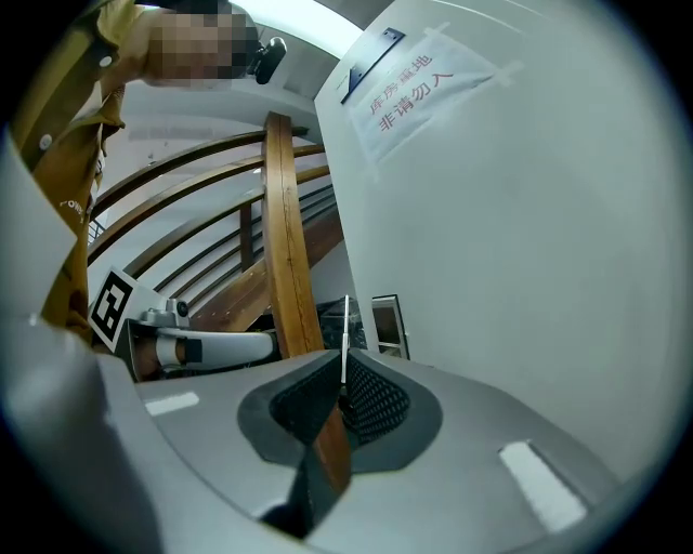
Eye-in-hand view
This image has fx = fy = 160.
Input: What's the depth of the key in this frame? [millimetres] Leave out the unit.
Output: Not in the image.
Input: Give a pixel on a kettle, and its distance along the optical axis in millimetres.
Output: Not in view.
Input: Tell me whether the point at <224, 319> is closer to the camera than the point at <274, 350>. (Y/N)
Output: N.
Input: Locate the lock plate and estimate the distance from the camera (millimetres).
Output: <389, 324>, 327 millimetres
